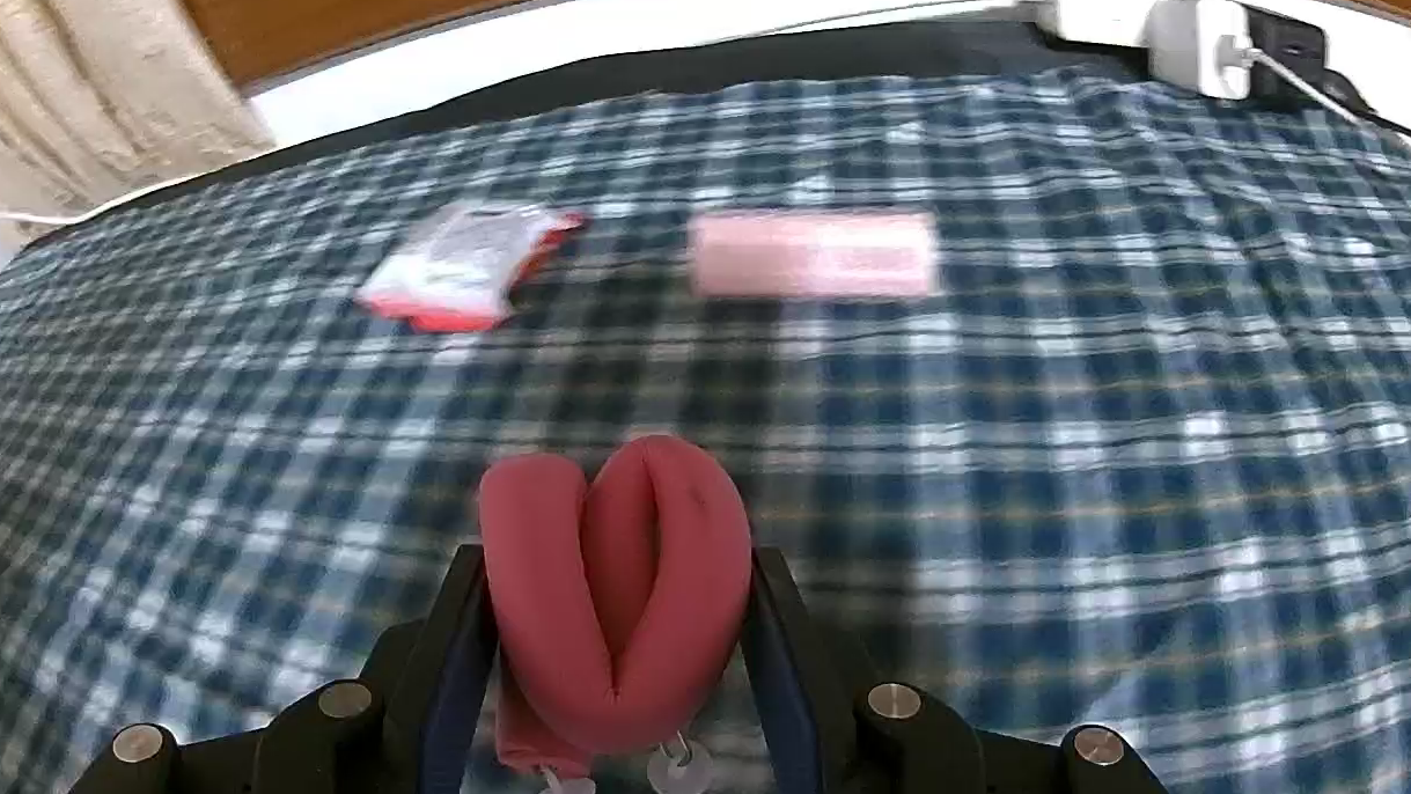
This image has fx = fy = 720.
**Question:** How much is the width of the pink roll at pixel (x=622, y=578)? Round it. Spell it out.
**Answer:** four centimetres

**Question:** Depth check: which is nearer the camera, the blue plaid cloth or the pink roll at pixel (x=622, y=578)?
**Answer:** the pink roll

